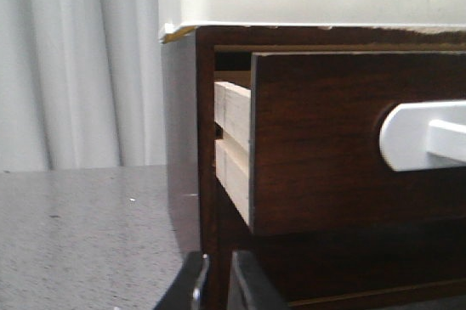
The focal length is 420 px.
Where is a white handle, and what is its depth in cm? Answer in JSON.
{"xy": [439, 136], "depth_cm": 18.0}
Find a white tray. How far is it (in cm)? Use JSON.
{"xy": [306, 1], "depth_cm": 27.1}
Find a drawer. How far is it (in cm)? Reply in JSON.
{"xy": [324, 179], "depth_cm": 18.7}
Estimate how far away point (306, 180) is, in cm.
18.6
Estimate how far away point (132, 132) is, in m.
0.831
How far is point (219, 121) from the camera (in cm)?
25.5
